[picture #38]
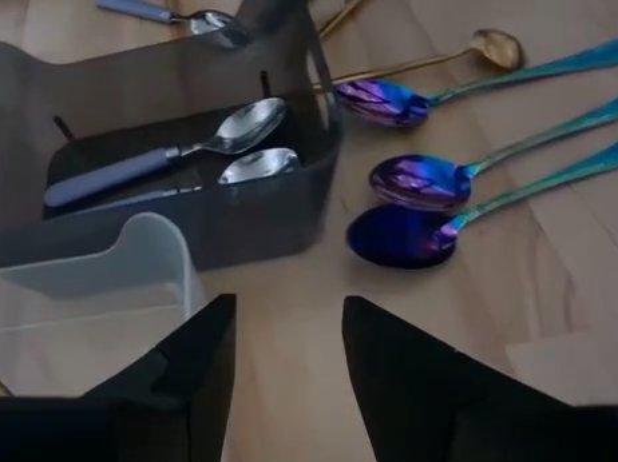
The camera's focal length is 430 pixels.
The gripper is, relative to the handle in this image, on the left.
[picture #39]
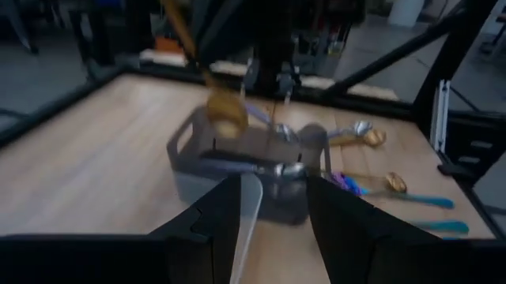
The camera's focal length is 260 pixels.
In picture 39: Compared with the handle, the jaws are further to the left in the image.
